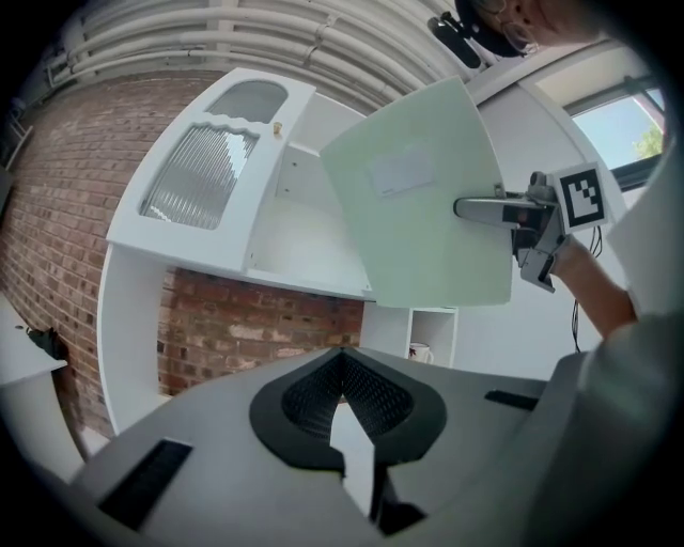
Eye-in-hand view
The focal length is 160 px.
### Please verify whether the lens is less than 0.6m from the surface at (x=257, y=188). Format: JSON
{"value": true}

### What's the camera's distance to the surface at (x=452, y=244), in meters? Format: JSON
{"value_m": 0.19}

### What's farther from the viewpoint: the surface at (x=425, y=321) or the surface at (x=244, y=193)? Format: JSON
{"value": "surface at (x=425, y=321)"}

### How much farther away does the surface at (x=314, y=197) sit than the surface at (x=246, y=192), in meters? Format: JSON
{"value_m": 0.27}

